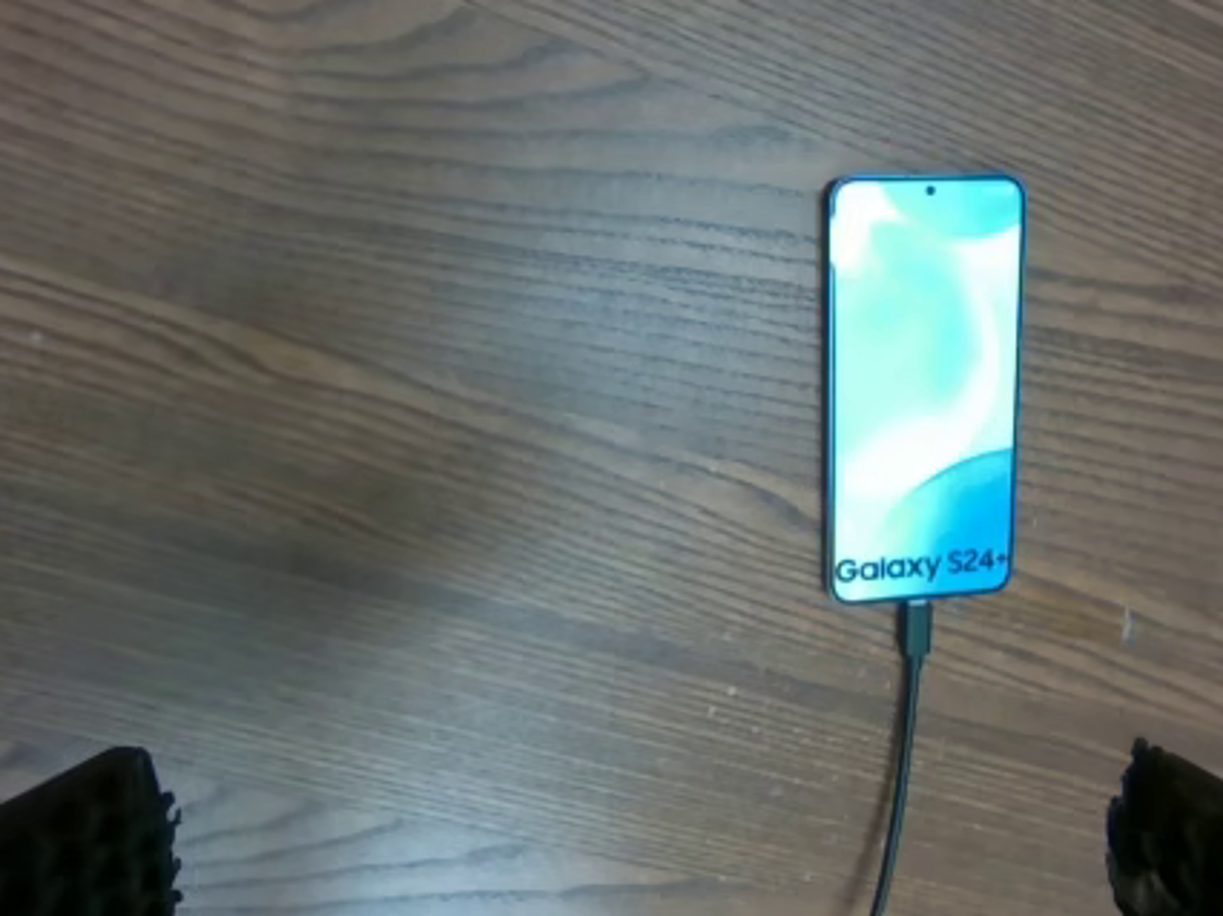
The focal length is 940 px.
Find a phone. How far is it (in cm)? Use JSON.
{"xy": [922, 231], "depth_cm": 33.5}
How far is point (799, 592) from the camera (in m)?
0.361
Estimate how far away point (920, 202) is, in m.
0.332
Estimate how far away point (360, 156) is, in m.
0.309
